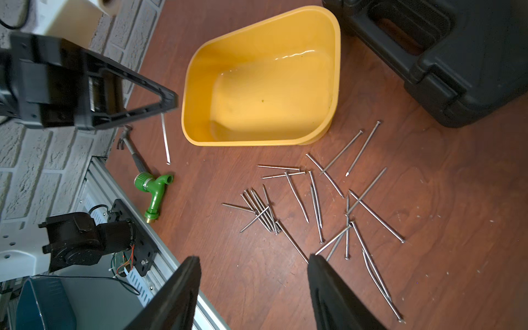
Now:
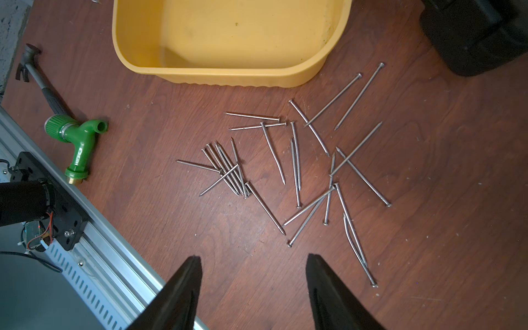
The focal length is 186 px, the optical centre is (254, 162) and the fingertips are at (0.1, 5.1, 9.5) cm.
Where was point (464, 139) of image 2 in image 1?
[466, 180]
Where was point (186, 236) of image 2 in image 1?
[230, 267]
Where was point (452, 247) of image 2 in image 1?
[476, 284]
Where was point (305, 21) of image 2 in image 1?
[313, 94]
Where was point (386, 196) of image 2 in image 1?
[400, 233]
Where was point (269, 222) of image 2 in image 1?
[297, 255]
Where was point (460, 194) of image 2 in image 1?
[473, 231]
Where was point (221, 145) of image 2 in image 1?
[255, 191]
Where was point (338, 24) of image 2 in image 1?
[332, 98]
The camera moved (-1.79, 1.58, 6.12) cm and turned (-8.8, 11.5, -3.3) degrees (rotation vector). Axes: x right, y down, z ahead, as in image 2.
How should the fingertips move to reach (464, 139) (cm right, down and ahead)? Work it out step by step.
Same point in image 1: (466, 180)
Lens distortion: small
Corrected for the turn = (466, 180) rotated by (8.8, -11.5, 3.3) degrees = (394, 160)
Shift in x = 394 − 464 = -70 px
Pixels from centre = 394 − 254 = 140 px
Depth = (focal length × move right − pixels from centre × move ahead) ÷ shift = (186 × (-1.79) − 140 × 6.12) ÷ (-70) = (-332.94 − 856.8) ÷ (-70) = -1189.74 ÷ (-70) = 17.0 cm
Right of the camera = (x − centre x) × depth ÷ focal length = (464 − 254) × 17.0 ÷ 186 = 19.2 cm
Down from the camera = (y − centre y) × depth ÷ focal length = (139 − 162) × 17.0 ÷ 186 = -2.1 cm
From the fingertips = (right, down, depth) − fingertips = (19.2, -2.1, 17.0) − (0.1, 5.1, 9.5) = (19.1, -7.2, 7.5) cm
Would the fingertips close on that exact spot? no
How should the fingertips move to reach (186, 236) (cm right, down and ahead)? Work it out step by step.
Same point in image 1: (230, 267)
Lens distortion: small
Corrected for the turn = (230, 267) rotated by (8.8, -11.5, 3.3) degrees = (188, 234)
Shift in x = 188 − 186 = 2 px, too small to triangulate
Depth ≈ 25.5 cm
Right of the camera ≈ -9.4 cm
Down from the camera ≈ 9.6 cm
From the fingertips = (right, down, depth) − fingertips = (-9.4, 9.6, 25.5) − (0.1, 5.1, 9.5) = (-9.5, 4.5, 16.0) cm
Would the fingertips close on that exact spot? no
